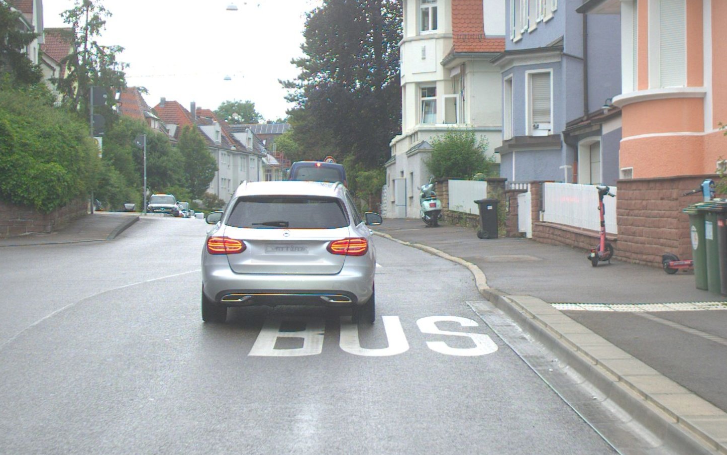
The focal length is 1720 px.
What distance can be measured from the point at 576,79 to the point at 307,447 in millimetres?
34480

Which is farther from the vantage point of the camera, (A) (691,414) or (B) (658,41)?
(B) (658,41)

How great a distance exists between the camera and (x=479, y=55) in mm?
57335

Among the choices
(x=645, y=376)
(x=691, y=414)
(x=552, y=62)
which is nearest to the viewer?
(x=691, y=414)

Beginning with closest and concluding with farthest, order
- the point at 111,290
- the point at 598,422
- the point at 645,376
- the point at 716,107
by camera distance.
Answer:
1. the point at 598,422
2. the point at 645,376
3. the point at 111,290
4. the point at 716,107

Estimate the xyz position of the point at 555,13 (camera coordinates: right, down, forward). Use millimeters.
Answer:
(5165, -5717, 46278)

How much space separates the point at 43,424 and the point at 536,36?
4007 cm

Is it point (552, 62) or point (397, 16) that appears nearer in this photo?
point (552, 62)

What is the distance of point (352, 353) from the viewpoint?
15807 mm

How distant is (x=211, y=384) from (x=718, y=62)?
20.0 m

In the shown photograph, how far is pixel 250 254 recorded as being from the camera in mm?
16425

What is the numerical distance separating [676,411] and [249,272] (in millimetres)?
6855

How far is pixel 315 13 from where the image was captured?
72663 millimetres

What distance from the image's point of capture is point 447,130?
57667mm

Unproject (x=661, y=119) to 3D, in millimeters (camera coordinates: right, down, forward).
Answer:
(5447, -1956, 31496)

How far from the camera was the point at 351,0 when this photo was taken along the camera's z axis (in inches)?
2708

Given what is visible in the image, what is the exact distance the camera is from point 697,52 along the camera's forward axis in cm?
3115

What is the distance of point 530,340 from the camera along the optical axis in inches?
631

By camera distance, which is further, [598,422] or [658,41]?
[658,41]

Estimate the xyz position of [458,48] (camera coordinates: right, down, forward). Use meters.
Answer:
(3.35, -6.24, 60.54)

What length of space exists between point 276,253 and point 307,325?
749mm

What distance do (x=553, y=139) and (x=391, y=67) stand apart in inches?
1061

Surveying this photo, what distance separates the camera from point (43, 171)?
39.5m
